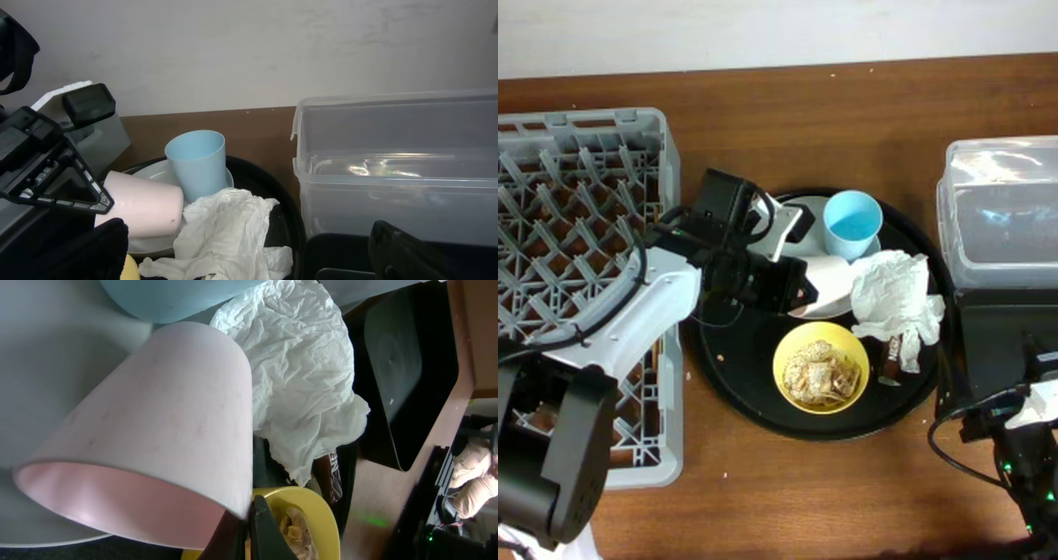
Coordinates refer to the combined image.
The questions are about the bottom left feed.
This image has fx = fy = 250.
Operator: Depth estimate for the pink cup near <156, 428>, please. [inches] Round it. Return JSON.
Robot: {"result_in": 3}
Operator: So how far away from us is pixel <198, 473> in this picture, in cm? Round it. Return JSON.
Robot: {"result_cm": 7}
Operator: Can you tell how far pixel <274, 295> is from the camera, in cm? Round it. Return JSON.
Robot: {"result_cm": 16}
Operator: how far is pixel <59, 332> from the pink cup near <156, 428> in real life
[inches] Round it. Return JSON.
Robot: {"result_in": 4}
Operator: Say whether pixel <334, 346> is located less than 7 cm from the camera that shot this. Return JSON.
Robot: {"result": false}
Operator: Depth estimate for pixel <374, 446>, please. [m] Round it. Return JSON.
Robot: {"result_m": 0.29}
